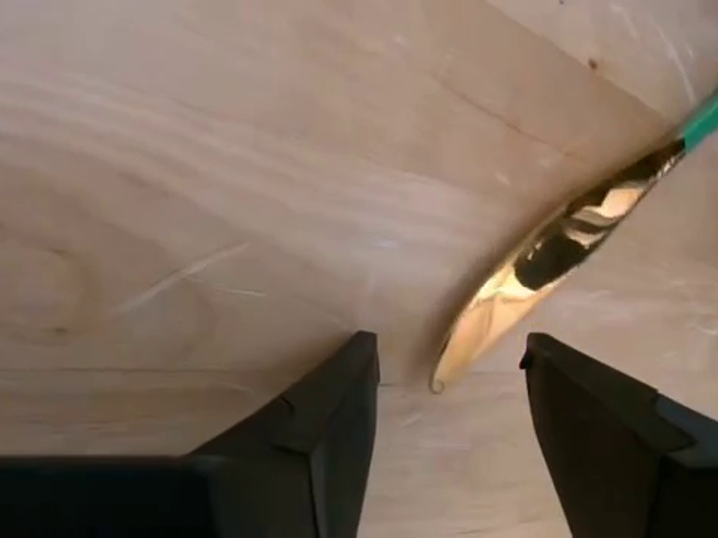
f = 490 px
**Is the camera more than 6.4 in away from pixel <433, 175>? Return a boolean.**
false

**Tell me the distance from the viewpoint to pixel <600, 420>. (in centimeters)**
6.8 cm

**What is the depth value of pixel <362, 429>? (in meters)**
0.092 m

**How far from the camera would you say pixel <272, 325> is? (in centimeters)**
9.6 cm

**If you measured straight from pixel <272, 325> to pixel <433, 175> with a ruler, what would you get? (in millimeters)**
49 mm

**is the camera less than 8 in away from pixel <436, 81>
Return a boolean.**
true

